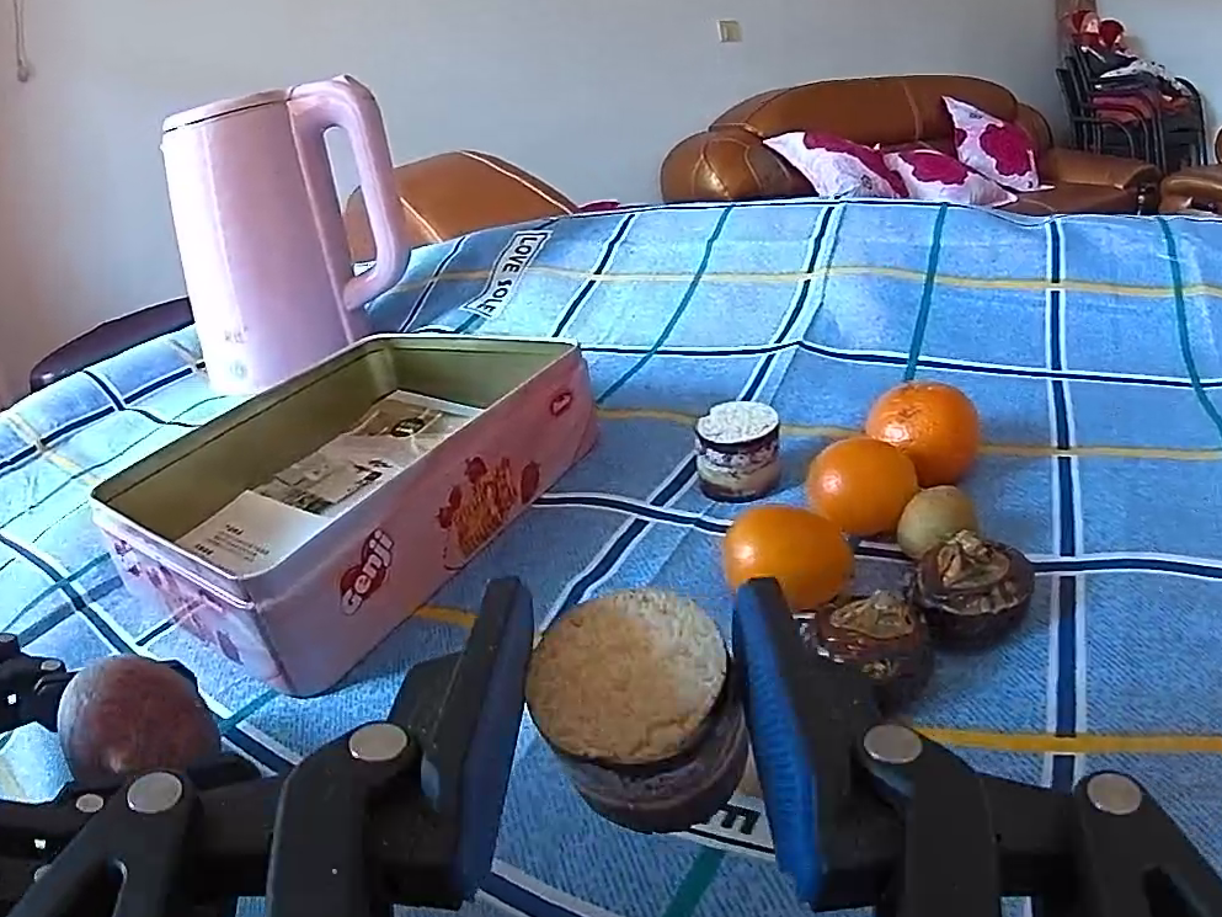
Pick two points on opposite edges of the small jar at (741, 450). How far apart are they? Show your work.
True span ≈ 3.2 cm
Endpoints: (696, 452), (780, 450)
Span in the image = √((780 − 696)² + (452 − 450)²) = 84 px
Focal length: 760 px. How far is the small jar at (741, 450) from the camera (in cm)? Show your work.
Depth = focal length × true span / span in the image = 760 × 3.2 / 84 = 29.0 cm
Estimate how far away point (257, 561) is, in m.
0.29
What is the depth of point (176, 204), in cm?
47.8
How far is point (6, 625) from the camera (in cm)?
24.8
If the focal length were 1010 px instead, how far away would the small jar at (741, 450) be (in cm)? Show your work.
Depth = focal length × true span / span in the image = 1010 × 3.2 / 84 = 38.5 cm
